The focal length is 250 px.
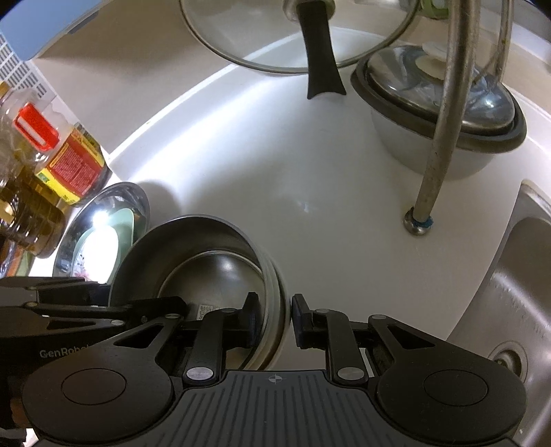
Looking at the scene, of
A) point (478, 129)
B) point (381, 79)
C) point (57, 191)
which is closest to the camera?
point (478, 129)

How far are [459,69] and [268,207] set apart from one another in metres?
0.225

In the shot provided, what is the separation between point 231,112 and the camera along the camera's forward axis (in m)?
0.383

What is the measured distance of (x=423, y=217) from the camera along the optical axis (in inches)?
7.89

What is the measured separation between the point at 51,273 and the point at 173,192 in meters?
0.306

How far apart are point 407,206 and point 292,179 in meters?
0.131

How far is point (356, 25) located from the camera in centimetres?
34.3

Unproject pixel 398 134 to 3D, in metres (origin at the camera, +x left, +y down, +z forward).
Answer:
(-0.125, -0.097, 0.216)

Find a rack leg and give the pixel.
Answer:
(434,155)

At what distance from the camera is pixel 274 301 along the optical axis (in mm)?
116

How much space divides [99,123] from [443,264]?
0.463m

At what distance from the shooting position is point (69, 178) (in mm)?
332

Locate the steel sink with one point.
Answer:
(517, 275)

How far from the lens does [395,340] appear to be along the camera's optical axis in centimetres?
6.6

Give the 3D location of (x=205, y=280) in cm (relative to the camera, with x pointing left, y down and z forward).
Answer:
(4.3, 3.1, 16.4)

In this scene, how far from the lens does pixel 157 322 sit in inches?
3.20

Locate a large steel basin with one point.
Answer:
(138,203)

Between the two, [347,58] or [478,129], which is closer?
[478,129]

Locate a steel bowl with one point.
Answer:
(193,241)

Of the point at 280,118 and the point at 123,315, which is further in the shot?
the point at 280,118

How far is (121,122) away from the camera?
31.3 cm

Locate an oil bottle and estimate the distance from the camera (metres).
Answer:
[72, 155], 0.321 metres
